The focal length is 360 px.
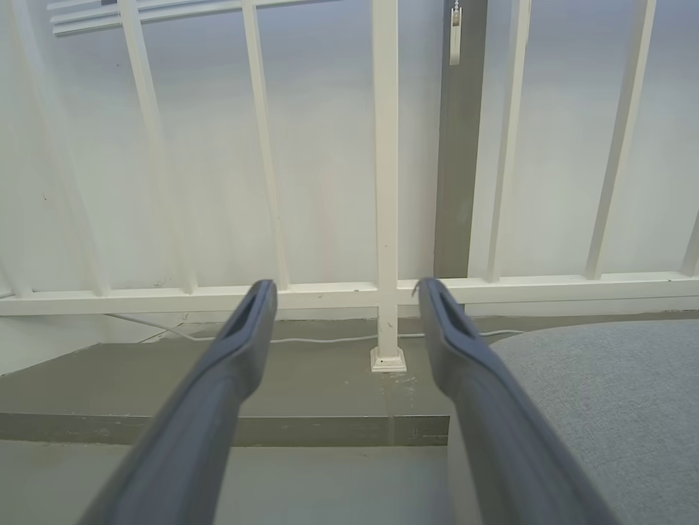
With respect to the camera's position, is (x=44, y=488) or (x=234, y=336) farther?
(x=44, y=488)

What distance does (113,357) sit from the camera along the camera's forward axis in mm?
818

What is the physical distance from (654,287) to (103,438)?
108.9cm

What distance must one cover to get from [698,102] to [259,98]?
93.8cm

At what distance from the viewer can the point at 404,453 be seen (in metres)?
0.64

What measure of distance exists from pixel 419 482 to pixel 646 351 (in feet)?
1.33

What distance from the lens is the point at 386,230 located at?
644 millimetres

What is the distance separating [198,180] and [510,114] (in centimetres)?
69.2

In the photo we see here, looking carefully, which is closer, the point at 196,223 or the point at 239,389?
the point at 239,389

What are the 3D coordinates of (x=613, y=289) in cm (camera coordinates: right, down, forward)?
(48.6, 4.9, 67.3)

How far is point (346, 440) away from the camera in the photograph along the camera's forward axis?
64.8 cm

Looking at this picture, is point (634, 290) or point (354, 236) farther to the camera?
point (354, 236)

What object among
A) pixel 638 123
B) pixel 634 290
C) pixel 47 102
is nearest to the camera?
pixel 47 102

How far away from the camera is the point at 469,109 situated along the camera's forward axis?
74.1 cm

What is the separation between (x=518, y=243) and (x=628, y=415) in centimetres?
68.2

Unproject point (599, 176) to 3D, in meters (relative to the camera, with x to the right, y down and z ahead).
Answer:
(0.579, -0.199, 0.844)

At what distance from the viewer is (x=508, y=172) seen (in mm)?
612

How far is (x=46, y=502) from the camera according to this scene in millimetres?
560

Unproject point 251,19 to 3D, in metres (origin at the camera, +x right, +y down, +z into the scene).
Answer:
(-0.150, -0.370, 0.528)

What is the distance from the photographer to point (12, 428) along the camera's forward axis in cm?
66.6

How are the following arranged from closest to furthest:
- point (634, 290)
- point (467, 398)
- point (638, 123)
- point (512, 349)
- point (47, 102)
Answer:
1. point (467, 398)
2. point (512, 349)
3. point (47, 102)
4. point (634, 290)
5. point (638, 123)

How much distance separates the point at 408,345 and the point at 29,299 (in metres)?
0.83

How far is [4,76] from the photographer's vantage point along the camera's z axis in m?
0.63
